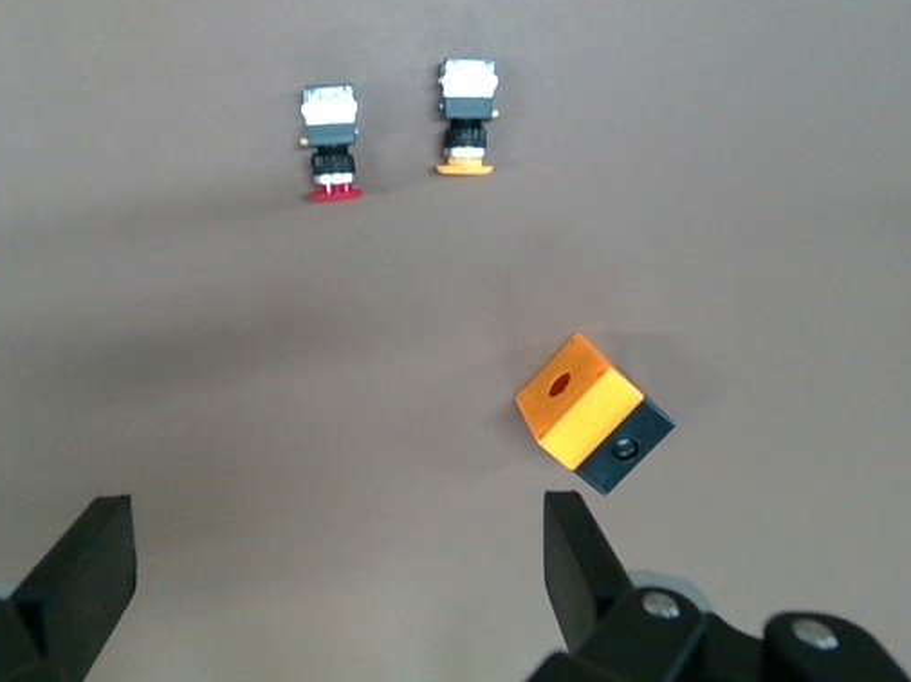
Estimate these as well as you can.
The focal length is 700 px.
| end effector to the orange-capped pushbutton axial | 29.4 centimeters |
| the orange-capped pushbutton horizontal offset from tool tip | 14.4 centimeters to the right |
